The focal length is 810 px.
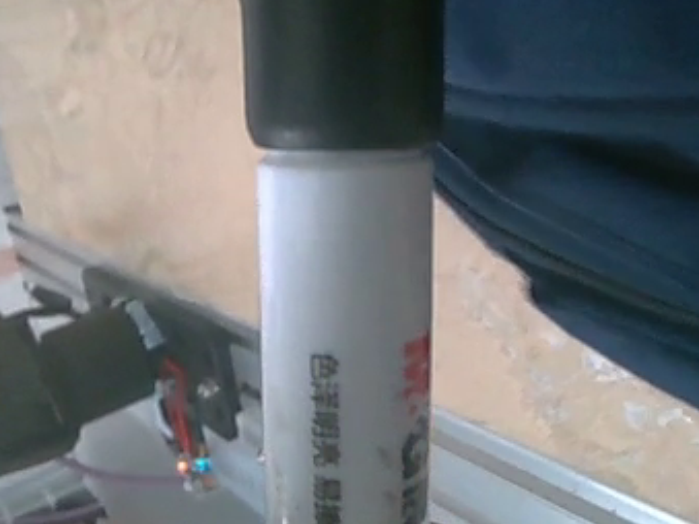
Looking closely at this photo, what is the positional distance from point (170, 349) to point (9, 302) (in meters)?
0.358

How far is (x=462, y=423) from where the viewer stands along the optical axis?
0.297m

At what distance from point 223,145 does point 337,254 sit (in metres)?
0.338

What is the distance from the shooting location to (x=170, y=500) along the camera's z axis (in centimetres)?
61.6

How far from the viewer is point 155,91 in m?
0.418

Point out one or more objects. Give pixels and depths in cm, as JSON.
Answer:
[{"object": "marker", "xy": [343, 376], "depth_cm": 4.9}]

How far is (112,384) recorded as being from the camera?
1.559ft

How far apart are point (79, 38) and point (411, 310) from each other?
477 millimetres

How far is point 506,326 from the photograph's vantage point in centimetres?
26.3

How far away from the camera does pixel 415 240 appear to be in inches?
1.96

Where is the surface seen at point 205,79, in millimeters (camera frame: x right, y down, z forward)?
(-66, -83, 372)

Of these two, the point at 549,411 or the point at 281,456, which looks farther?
the point at 549,411

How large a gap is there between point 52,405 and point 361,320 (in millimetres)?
437

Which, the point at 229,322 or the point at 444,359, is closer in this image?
the point at 444,359

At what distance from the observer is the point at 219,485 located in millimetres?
516

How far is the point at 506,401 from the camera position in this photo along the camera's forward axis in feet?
0.899

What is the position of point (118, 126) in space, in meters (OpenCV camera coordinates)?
(-0.134, -0.078, 0.471)

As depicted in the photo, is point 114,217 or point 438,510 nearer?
point 438,510
